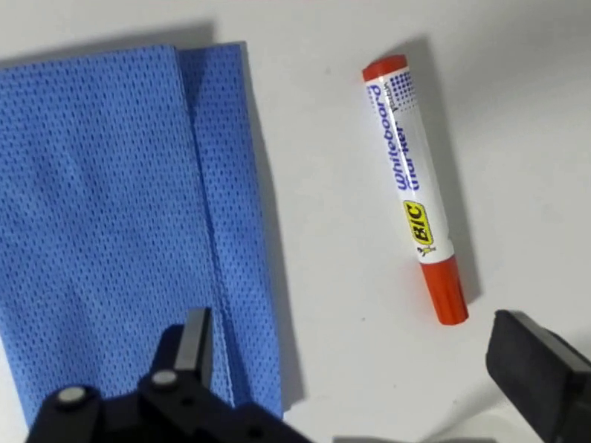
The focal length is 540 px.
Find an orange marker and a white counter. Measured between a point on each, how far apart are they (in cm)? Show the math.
Orange marker: at (413, 176), depth: about 25.4 cm
White counter: at (326, 219), depth: about 27.4 cm
Difference in the image plane: about 4.2 cm
Depth difference = 27.4 - 25.4 = 2.0 cm
Distance = sqrt(difference in the image plane^2 + depth difference^2) = sqrt(4.2^2 + 2.0^2) = 4.7 cm
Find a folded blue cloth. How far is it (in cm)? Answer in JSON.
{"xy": [85, 212], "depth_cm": 25.5}
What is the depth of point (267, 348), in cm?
28.2
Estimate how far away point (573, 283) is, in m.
0.297
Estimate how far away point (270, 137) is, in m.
0.263
